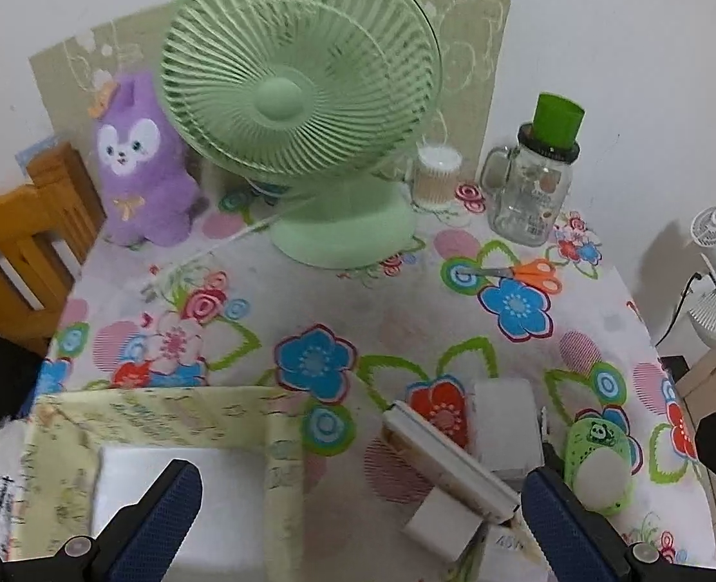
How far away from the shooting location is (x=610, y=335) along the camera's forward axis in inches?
14.94

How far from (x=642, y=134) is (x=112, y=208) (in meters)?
0.775

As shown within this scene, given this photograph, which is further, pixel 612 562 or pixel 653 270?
pixel 653 270

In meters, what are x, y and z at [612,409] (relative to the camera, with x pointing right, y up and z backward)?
(0.252, -0.108, -0.319)

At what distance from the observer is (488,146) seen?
1.708ft

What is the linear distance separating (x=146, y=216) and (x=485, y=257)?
405mm

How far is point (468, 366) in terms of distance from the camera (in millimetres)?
353

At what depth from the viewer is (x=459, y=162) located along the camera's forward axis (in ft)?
1.524

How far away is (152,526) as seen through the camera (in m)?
0.073

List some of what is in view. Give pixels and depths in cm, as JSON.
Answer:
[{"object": "purple plush", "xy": [139, 160], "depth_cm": 38.8}, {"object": "green lid", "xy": [558, 121], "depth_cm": 34.6}, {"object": "cotton-swab jar", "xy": [436, 176], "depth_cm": 46.4}, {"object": "pale yellow patterned box", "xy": [284, 514], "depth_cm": 18.4}, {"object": "green desk fan", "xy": [300, 76], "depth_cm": 23.3}]

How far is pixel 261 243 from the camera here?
1.515 ft

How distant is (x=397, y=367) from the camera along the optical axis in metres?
0.351

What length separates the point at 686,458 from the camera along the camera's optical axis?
27.7cm

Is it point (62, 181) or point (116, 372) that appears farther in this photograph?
point (62, 181)

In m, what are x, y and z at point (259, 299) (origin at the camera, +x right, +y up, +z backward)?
(-0.102, -0.008, -0.403)

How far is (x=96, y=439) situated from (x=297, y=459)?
0.196m

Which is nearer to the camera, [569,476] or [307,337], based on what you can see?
[569,476]

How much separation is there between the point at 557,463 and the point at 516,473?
2.12 inches
